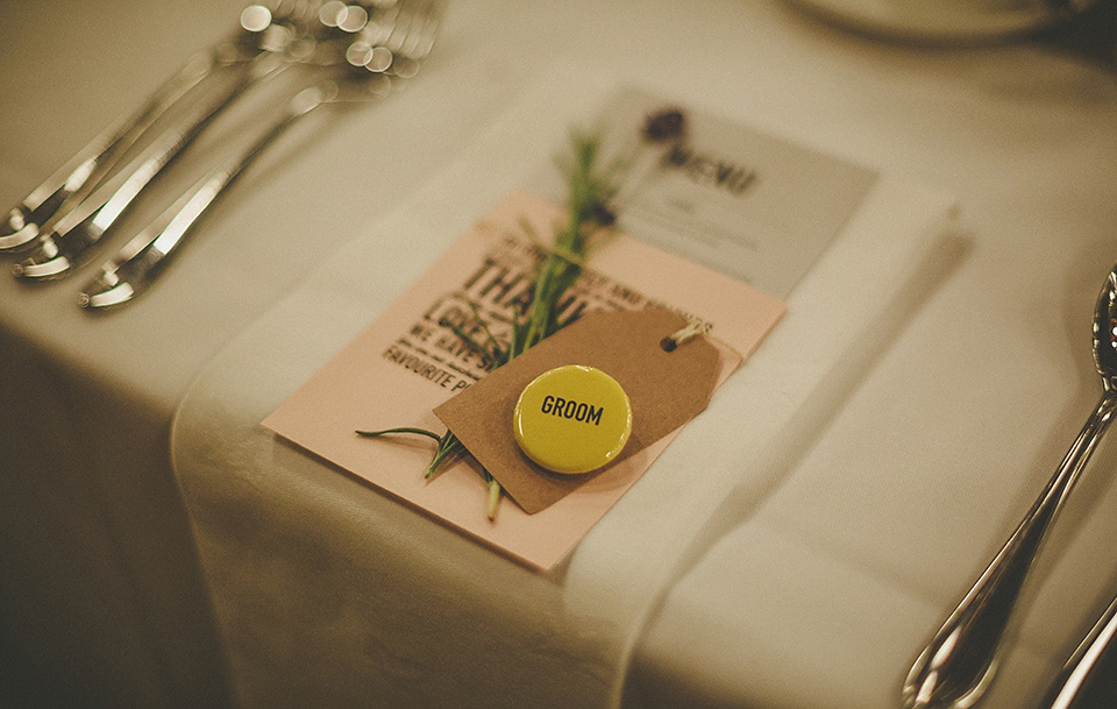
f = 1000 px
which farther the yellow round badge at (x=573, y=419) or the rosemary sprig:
the rosemary sprig
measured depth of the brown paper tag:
29.9 centimeters
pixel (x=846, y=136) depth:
38.6 centimeters
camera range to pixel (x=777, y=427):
28.8 centimeters
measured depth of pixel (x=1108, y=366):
30.0 centimeters
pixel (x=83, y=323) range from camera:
31.6 centimeters
